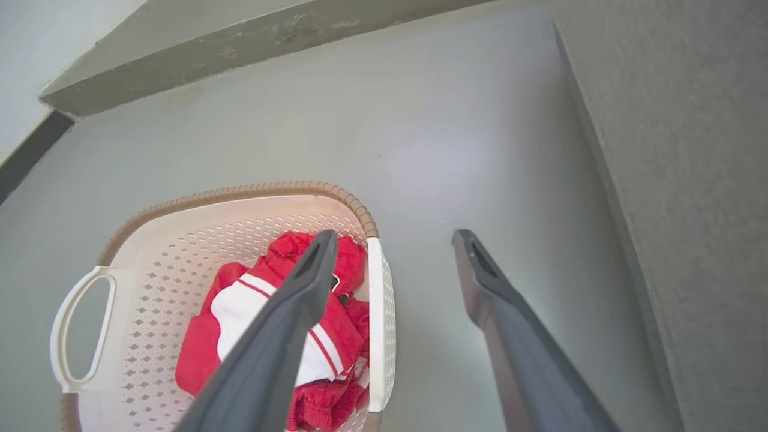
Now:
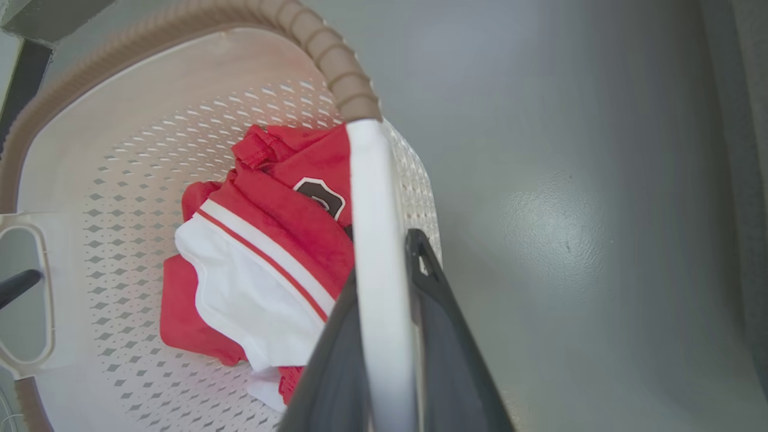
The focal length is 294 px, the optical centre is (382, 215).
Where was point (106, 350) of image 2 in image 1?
[128, 385]
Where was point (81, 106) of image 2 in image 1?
[191, 206]
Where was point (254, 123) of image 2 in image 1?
[289, 230]
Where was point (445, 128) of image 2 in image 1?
[401, 239]
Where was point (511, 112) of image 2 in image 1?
[438, 232]
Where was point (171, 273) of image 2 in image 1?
[197, 326]
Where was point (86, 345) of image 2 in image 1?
[118, 378]
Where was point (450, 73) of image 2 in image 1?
[404, 209]
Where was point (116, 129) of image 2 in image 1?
[200, 222]
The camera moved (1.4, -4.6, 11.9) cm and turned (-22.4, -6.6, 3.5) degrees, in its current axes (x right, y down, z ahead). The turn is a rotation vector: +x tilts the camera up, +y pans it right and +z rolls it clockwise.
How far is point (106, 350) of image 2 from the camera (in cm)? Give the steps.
Same point in image 1: (128, 385)
Lens distortion: too large to triangulate
Estimated depth ~ 20.9 cm
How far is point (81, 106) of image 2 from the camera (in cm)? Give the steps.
Same point in image 1: (191, 206)
Lens distortion: too large to triangulate
Estimated depth ~ 15.4 cm
